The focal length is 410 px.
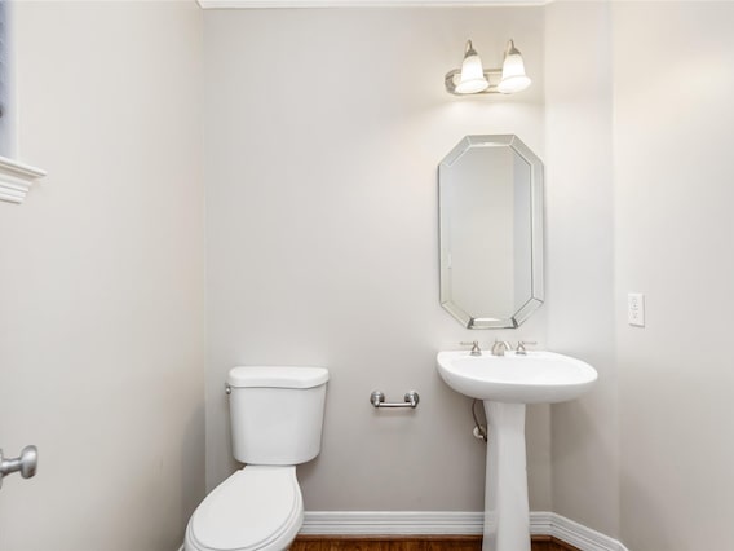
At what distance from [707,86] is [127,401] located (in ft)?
6.77

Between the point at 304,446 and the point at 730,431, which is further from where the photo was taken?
the point at 304,446

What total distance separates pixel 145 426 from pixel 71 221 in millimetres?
729

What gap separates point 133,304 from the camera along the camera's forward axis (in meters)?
1.32

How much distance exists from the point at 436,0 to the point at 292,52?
2.22 ft

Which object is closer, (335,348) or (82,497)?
(82,497)

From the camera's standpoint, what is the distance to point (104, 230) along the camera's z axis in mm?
1173

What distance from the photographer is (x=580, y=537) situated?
5.58ft

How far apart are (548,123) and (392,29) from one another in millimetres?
818

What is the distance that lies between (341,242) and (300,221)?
21 cm

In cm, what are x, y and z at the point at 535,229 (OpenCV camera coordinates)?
(75, -20, 179)

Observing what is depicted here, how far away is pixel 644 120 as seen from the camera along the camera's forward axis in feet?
4.89

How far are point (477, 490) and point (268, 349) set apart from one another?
1140 millimetres

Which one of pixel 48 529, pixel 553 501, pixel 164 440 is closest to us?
pixel 48 529

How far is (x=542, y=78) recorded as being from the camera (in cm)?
181

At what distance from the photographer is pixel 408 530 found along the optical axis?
1.82 metres

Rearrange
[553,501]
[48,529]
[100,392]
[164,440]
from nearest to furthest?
[48,529]
[100,392]
[164,440]
[553,501]

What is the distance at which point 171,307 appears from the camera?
156 centimetres

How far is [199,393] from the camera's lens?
71.0 inches

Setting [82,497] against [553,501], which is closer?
[82,497]

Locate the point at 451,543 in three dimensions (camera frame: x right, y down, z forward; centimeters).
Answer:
(37, 118, 177)

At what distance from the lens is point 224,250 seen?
6.05 feet

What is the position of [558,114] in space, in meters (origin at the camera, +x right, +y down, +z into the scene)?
(0.84, -0.70, 1.77)
